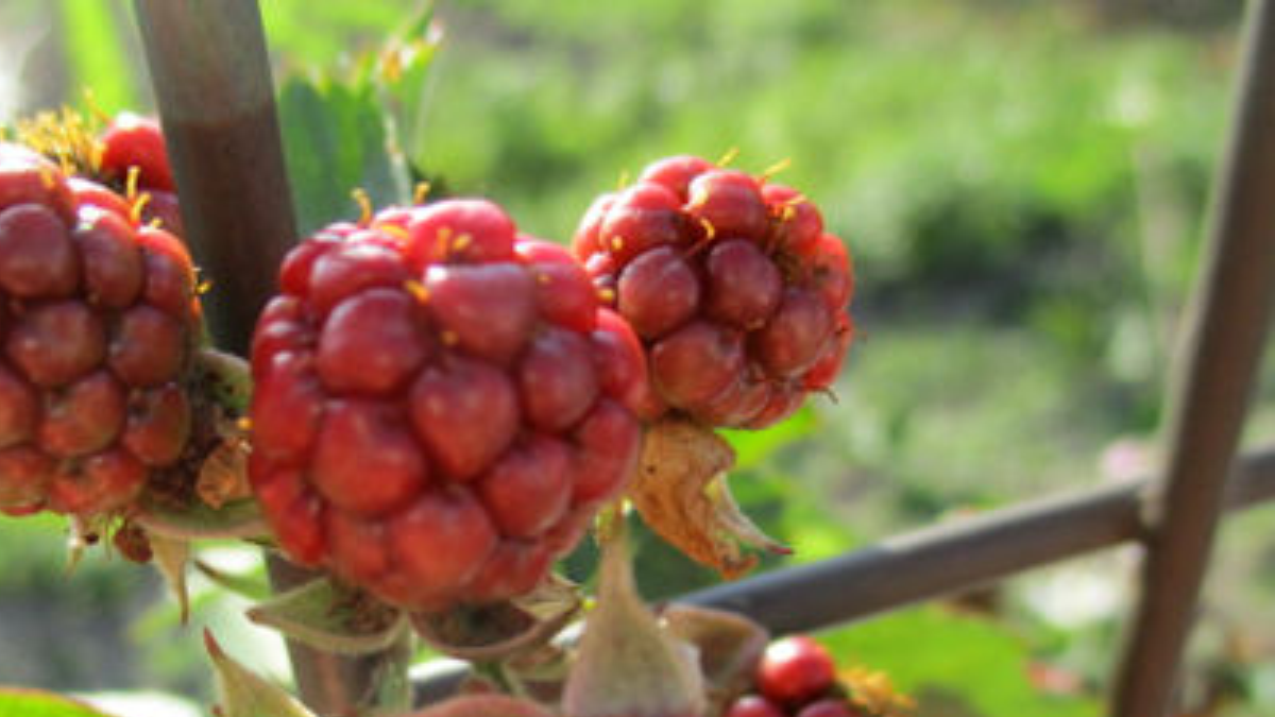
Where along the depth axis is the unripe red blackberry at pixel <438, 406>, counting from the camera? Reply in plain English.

The camera is 9 cm from the unripe red blackberry at pixel <438, 406>.

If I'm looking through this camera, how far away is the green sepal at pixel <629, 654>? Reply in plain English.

It's about 10 cm away.

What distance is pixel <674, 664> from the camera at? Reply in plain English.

It's 10 cm away.

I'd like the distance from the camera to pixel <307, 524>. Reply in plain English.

Its depth is about 10 cm.

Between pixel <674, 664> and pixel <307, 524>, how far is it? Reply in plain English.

Just about 2 cm.

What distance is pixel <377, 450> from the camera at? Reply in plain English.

It's about 9 cm away.

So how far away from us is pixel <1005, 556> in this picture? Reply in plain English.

Close to 14 cm.

